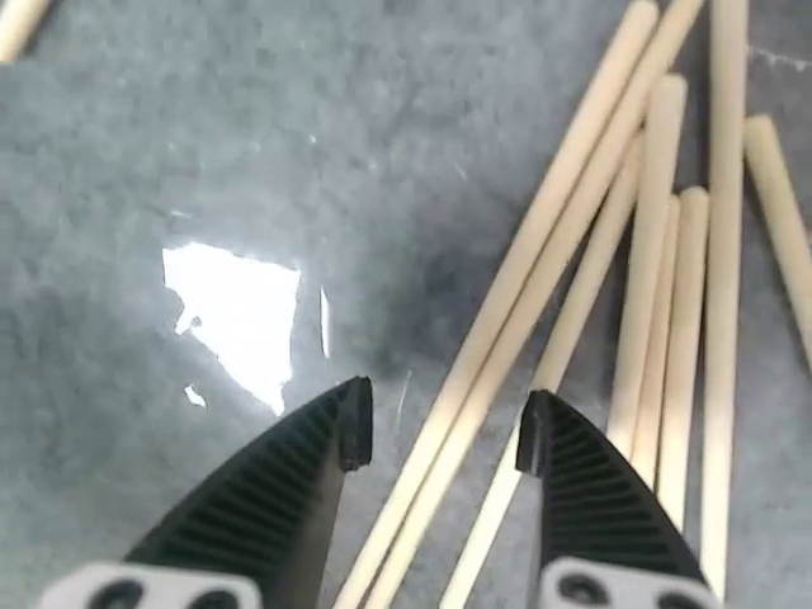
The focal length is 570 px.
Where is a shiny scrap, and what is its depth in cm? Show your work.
Position in the image: (235, 312)
Endpoints: (176, 324), (291, 333)
Apparent size = sqrt((291 - 176)^2 + (333 - 324)^2) = 115 px
True size: about 2.5 cm
Depth = focal length * true size / apparent size = 570 * 2.5 / 115 = 12.4 cm
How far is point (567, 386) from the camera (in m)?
0.12
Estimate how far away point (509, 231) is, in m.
0.11
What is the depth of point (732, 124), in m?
0.10
